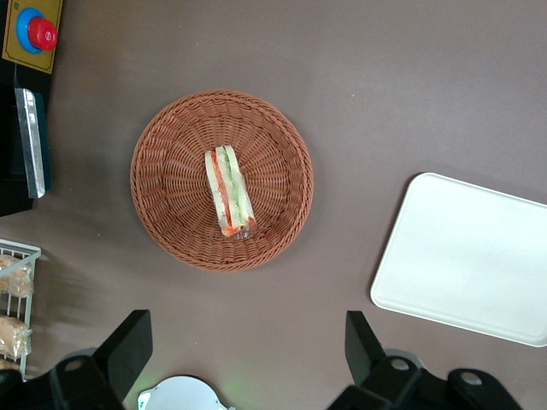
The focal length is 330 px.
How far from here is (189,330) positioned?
650mm

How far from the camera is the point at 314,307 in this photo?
0.634 metres

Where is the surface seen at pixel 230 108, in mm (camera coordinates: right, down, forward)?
(-73, -163, 531)

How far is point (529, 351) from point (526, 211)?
28.8 cm

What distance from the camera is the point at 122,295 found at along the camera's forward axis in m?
0.635

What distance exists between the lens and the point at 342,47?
530 millimetres

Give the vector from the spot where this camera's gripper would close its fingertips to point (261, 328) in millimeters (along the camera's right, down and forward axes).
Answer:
(-17, 180, 483)

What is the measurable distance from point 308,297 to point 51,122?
0.550 meters

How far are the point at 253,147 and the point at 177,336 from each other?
399mm

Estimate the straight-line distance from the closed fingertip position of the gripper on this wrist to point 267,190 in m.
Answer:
0.419

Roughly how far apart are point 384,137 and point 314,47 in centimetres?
18.8

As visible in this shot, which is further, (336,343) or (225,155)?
(336,343)

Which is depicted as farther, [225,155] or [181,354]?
[181,354]

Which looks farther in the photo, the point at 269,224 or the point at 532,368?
the point at 532,368

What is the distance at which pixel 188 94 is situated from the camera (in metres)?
0.512

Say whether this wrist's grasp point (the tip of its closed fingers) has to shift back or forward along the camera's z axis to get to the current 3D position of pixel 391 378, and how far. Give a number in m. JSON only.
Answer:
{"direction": "back", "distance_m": 0.066}

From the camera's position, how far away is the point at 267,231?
58.2cm

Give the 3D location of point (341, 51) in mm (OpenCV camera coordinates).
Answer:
(105, -254, 531)

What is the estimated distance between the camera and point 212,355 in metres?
0.662

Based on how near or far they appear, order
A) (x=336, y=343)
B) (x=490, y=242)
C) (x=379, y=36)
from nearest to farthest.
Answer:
(x=379, y=36) → (x=490, y=242) → (x=336, y=343)

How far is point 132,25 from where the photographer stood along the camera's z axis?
1.731 ft

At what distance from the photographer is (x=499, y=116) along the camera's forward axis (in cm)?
54.9

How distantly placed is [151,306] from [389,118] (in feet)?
1.821

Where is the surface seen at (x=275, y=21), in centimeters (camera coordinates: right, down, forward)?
(0.0, -29.8, 52.3)

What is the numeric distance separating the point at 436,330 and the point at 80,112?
29.96 inches

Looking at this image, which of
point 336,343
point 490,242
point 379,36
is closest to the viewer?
point 379,36

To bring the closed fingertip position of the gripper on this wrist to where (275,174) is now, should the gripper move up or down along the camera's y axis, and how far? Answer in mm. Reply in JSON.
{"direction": "up", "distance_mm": 112}
